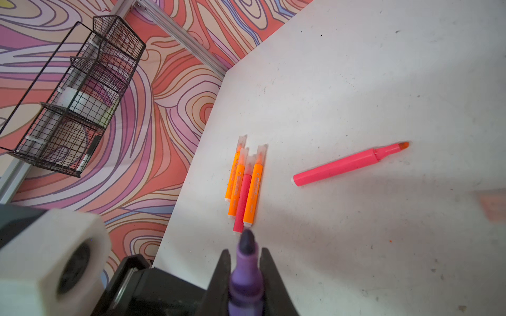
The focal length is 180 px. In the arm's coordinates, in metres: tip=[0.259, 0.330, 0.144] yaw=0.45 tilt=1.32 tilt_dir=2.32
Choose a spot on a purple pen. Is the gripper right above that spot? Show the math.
Purple pen: at (246, 280)
Going straight down, the gripper lands at: (349, 282)
Gap right in the image: about 0.024 m (measured in the arm's xy plane; from this camera angle, the point appears left of the landing spot)
Gap up in the image: about -0.014 m
Image right, in the arm's axes = (cos(yaw), sin(yaw)) = (cos(0.45), sin(0.45)) = (0.900, 0.435)
Image up, in the arm's axes = (-sin(yaw), cos(yaw)) = (-0.435, 0.900)
Move = gap right * image right + gap up * image up = 0.024 * (0.900, 0.435) + (-0.014) * (-0.435, 0.900) = (0.028, -0.002) m
Target = tip + move = (0.259, 0.330) + (0.028, -0.002) = (0.287, 0.328) m
Length of the move = sqrt(0.028^2 + (-0.002)^2) = 0.028 m
Lined up (within 0.02 m)? 0.028 >= 0.02, so no
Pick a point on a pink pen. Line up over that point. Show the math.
Pink pen: at (366, 158)
Going straight down, the gripper lands at: (349, 282)
Gap right in the image: about 0.060 m
Gap up in the image: about 0.091 m
Image right, in the arm's axes = (cos(yaw), sin(yaw)) = (cos(0.45), sin(0.45)) = (0.900, 0.435)
Image up, in the arm's axes = (-sin(yaw), cos(yaw)) = (-0.435, 0.900)
Move = gap right * image right + gap up * image up = 0.060 * (0.900, 0.435) + 0.091 * (-0.435, 0.900) = (0.014, 0.108) m
Target = tip + move = (0.259, 0.330) + (0.014, 0.108) = (0.273, 0.438) m
Length of the move = sqrt(0.014^2 + 0.108^2) = 0.109 m
Lined up before the move (within 0.02 m)? 0.109 >= 0.02, so no
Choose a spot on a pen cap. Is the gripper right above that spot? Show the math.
Pen cap: at (262, 148)
Going straight down, the gripper lands at: (349, 282)
Gap right in the image: about -0.075 m
Gap up in the image: about 0.204 m
Image right, in the arm's axes = (cos(yaw), sin(yaw)) = (cos(0.45), sin(0.45)) = (0.900, 0.435)
Image up, in the arm's axes = (-sin(yaw), cos(yaw)) = (-0.435, 0.900)
Move = gap right * image right + gap up * image up = -0.075 * (0.900, 0.435) + 0.204 * (-0.435, 0.900) = (-0.156, 0.151) m
Target = tip + move = (0.259, 0.330) + (-0.156, 0.151) = (0.103, 0.481) m
Length of the move = sqrt((-0.156)^2 + 0.151^2) = 0.217 m
Lined up (within 0.02 m)? 0.217 >= 0.02, so no
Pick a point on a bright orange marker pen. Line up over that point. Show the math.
Bright orange marker pen: at (241, 143)
Going straight down, the gripper lands at: (349, 282)
Gap right in the image: about -0.129 m
Gap up in the image: about 0.255 m
Image right, in the arm's axes = (cos(yaw), sin(yaw)) = (cos(0.45), sin(0.45)) = (0.900, 0.435)
Image up, in the arm's axes = (-sin(yaw), cos(yaw)) = (-0.435, 0.900)
Move = gap right * image right + gap up * image up = -0.129 * (0.900, 0.435) + 0.255 * (-0.435, 0.900) = (-0.227, 0.173) m
Target = tip + move = (0.259, 0.330) + (-0.227, 0.173) = (0.032, 0.503) m
Length of the move = sqrt((-0.227)^2 + 0.173^2) = 0.285 m
Lined up before the move (within 0.02 m)? 0.285 >= 0.02, so no
